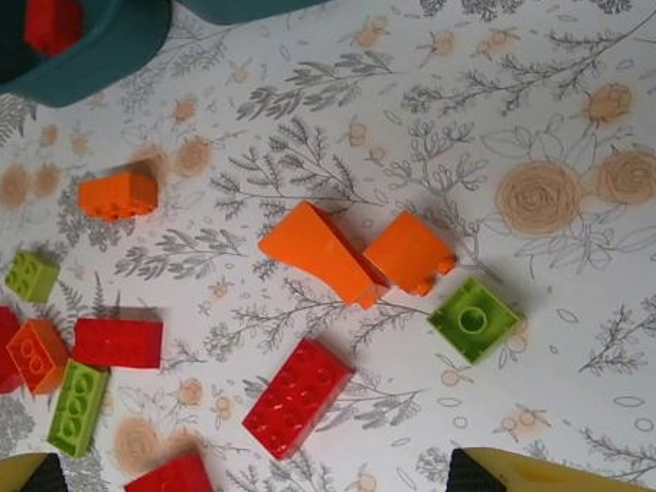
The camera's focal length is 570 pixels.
Input: 0.02m: is the orange brick at (36, 348) wider than that?
Output: Yes
Input: Give me the longest visible dimension of the lime brick at (78, 406). Round it.
Output: 0.06m
Input: Depth check: which is nearer the camera, the lime brick at (78, 406) or the orange lego at (306, 241)?
Output: The orange lego
